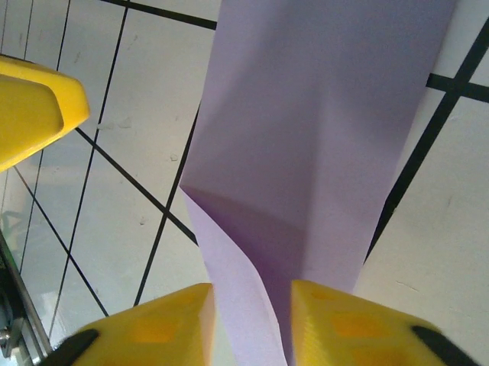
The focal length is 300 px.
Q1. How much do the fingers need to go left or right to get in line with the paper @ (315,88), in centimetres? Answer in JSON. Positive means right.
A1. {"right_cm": 2.4}

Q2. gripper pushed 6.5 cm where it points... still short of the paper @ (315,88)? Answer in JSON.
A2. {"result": false}

